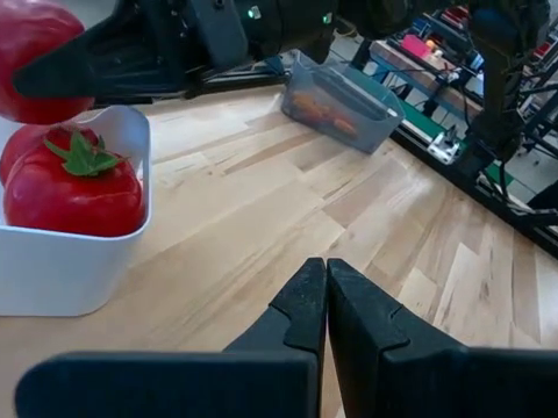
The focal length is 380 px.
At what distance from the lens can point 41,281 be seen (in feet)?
0.657

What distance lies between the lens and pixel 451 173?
710mm

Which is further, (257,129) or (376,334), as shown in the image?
(257,129)

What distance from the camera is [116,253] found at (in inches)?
7.92

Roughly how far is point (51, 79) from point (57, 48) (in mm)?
15

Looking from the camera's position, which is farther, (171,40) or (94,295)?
(94,295)

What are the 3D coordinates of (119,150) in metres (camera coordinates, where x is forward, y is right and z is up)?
(0.274, -0.114, 0.042)

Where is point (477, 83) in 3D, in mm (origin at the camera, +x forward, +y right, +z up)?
(1610, 868, 552)

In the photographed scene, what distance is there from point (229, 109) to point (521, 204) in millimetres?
625

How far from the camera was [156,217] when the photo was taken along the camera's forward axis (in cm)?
32.7

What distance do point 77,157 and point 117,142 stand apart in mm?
59

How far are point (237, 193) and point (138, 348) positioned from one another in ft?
0.647

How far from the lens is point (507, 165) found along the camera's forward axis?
1.860 meters

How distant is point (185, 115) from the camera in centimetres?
47.0

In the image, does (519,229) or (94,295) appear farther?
(519,229)

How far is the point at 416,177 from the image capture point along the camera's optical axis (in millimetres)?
655

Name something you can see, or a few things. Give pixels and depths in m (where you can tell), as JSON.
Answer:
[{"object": "smoky see-through plastic bin", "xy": [337, 105]}, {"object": "white basket", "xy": [24, 260], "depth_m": 0.185}]

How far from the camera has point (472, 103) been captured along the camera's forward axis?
1570 mm
